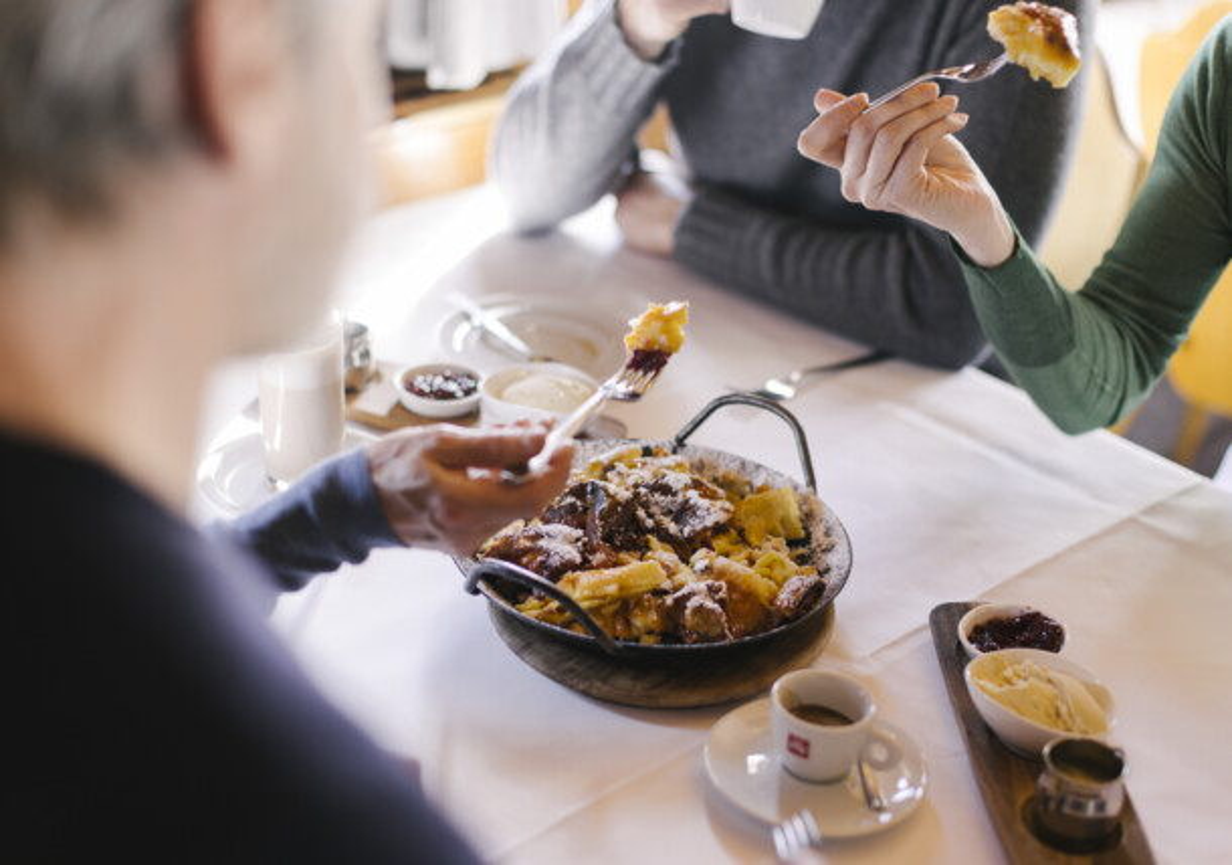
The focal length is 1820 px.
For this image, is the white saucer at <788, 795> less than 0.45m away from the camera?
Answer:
no
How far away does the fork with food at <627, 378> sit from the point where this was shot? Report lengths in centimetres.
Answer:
The depth is 125.4cm.
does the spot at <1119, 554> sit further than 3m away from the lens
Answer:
no
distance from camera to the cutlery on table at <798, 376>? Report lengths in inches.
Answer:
Close to 59.4in.
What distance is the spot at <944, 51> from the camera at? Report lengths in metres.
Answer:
Depth: 1.555m.
